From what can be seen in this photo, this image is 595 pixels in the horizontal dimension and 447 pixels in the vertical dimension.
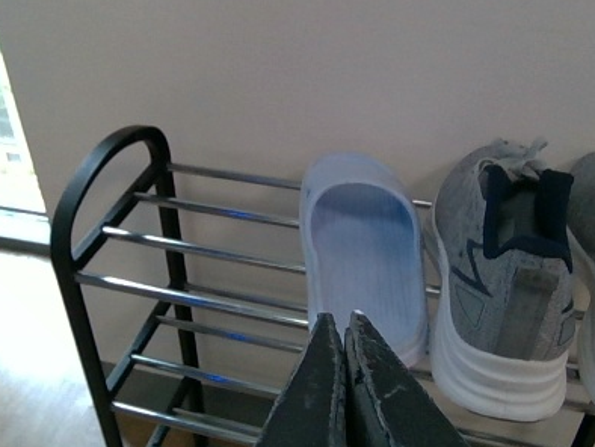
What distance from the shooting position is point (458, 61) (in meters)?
0.501

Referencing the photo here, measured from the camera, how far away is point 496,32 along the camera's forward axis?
480 mm

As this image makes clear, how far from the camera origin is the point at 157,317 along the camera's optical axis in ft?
2.144

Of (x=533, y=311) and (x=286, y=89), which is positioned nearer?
(x=533, y=311)

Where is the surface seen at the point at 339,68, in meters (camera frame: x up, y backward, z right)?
(0.139, -0.532, 0.037)

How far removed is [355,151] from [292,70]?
0.323 ft

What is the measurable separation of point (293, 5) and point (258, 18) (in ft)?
0.115

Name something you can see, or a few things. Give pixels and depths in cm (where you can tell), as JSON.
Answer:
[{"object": "black shoe rack", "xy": [89, 219]}, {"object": "pale blue slide sandal", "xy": [363, 242], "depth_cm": 47.3}]

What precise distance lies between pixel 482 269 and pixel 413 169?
24.3 centimetres

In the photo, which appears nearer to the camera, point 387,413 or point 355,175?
point 387,413

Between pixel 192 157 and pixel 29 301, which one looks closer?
pixel 192 157

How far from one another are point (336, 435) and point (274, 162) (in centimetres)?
53.9

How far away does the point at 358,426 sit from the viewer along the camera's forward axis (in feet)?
0.278

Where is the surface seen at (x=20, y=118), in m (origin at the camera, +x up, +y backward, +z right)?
(0.117, -0.661, -0.309)

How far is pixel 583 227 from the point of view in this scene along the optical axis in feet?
1.431

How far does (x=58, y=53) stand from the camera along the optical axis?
599mm

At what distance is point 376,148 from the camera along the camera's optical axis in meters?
0.568

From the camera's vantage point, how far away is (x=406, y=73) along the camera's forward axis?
518 millimetres
